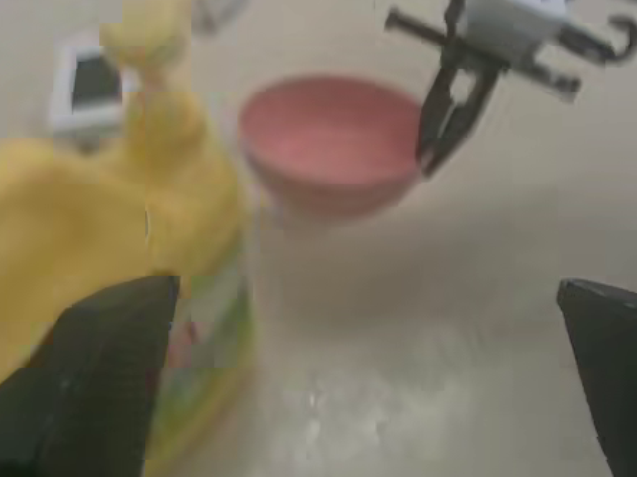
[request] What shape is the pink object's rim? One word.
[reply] Round
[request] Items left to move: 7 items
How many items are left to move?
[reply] 7 items
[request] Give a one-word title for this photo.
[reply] Tabletop
[request] Find the distance between the bowl at (330, 137) and pixel (79, 354).
[reply] About 333 millimeters.
[request] For this image, determine the depth of the bowl at (330, 137).
[reply] The camera is 388 millimeters from the bowl at (330, 137).
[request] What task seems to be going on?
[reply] A robot seems to be handling household items on a pale tabletop.
[request] Tell me the distance between pixel (328, 151) and pixel (562, 22).
[reply] Around 161 millimeters.
